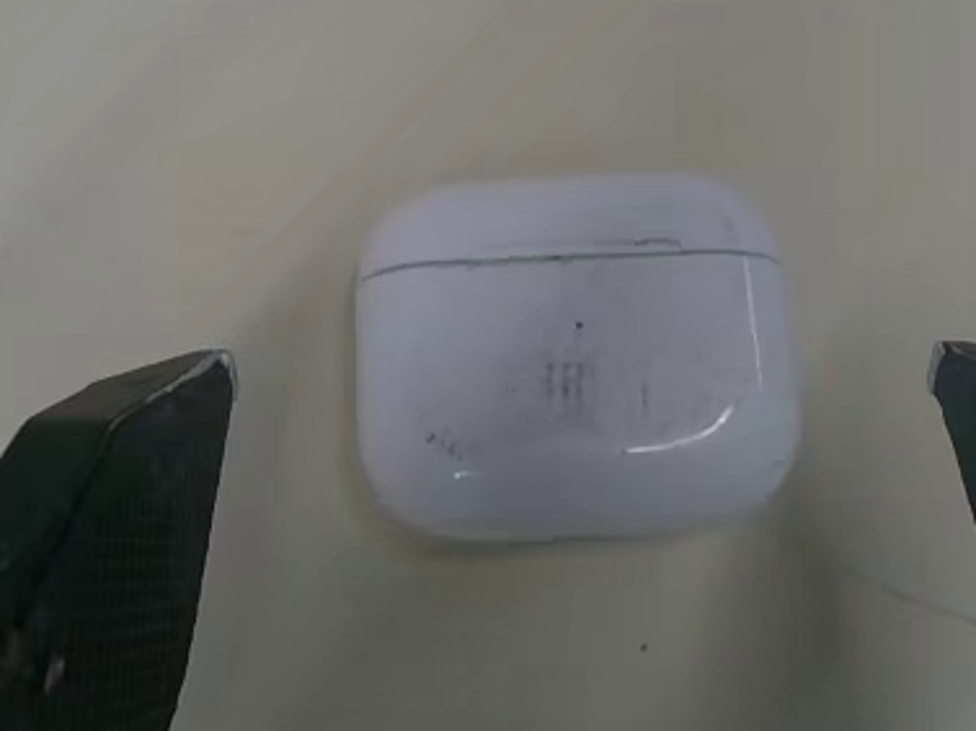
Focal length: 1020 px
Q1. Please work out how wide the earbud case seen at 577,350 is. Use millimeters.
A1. 47

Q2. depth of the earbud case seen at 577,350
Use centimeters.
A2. 10.4

